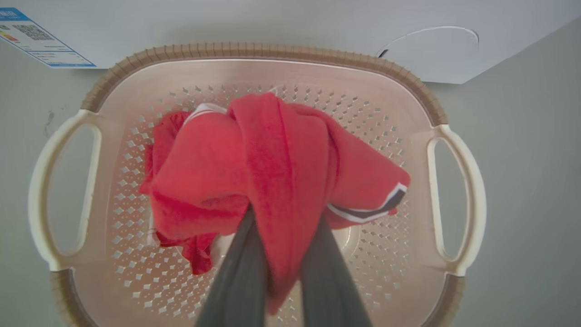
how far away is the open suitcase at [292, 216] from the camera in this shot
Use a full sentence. I'd need a view that shows the open suitcase, and this one doesn't.
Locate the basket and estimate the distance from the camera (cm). [254, 49], 19.4 cm
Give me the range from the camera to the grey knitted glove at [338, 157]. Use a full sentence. I'd need a view that shows the grey knitted glove, and this one doesn't.
